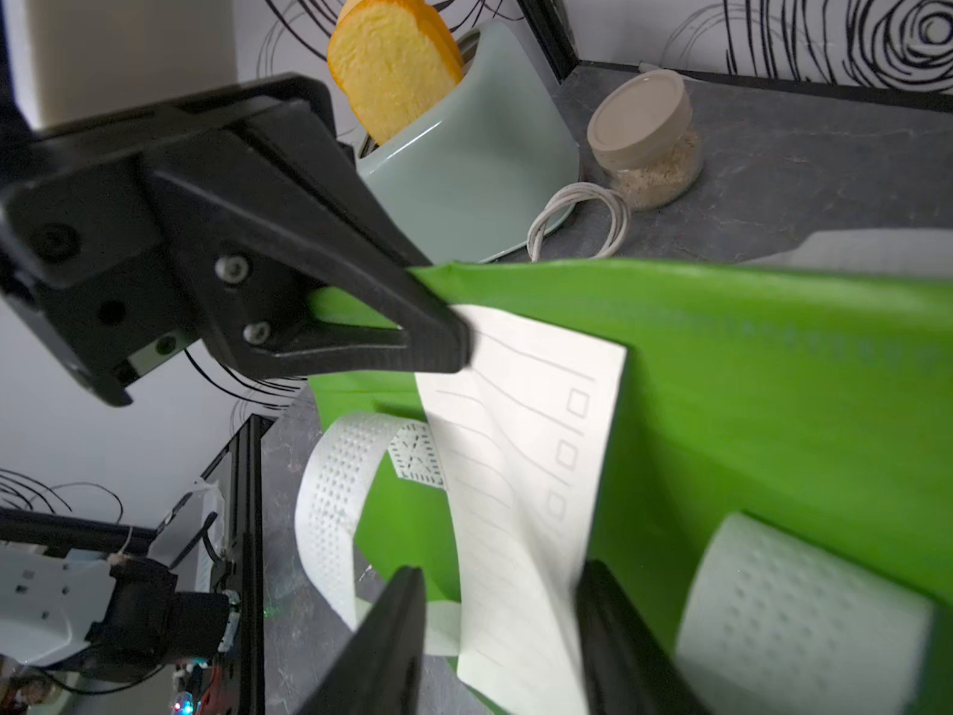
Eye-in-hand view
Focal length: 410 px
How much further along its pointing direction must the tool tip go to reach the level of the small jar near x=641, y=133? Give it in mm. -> 287 millimeters
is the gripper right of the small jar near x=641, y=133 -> No
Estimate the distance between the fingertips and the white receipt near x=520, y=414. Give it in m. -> 0.038 meters
